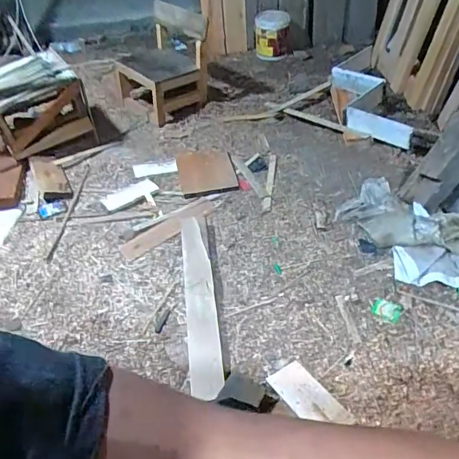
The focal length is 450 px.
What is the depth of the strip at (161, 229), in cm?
146.2
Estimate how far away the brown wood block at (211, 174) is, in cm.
163.4
